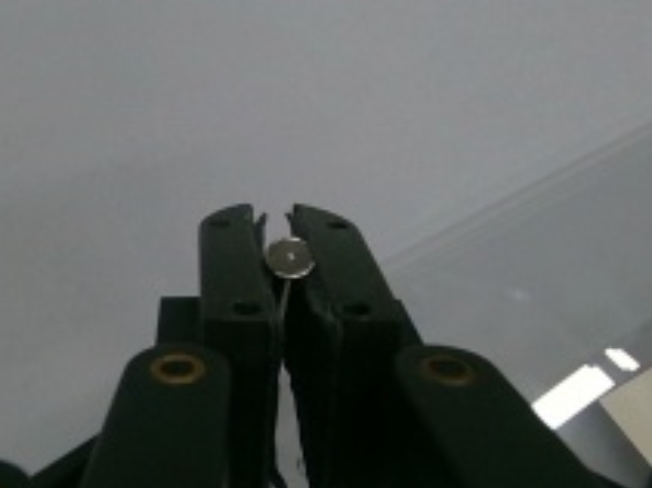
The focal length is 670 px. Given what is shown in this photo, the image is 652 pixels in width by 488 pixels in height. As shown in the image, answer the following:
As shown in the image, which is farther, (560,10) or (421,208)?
(560,10)

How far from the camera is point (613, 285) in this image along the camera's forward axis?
182mm

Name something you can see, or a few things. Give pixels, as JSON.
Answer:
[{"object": "thin metal pin", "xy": [285, 260]}]

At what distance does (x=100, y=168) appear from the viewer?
15.3cm

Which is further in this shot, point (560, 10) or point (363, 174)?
point (560, 10)

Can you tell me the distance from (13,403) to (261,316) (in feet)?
0.256

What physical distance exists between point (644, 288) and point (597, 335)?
2.0 centimetres

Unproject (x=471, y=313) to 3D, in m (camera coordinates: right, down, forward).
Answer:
(0.033, 0.016, 0.168)

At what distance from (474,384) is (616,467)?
0.355ft

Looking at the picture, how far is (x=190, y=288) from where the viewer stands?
0.490ft

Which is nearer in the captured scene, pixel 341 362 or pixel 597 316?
pixel 341 362

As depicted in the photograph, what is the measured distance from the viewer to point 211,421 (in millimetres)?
63

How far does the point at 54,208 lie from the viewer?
0.479 feet

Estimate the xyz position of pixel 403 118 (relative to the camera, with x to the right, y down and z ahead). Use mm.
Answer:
(19, -33, 183)

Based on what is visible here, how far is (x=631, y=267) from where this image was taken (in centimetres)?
18.6

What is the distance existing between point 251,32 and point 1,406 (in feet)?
0.373

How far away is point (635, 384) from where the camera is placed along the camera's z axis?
173 millimetres

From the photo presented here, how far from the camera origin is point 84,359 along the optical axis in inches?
5.39
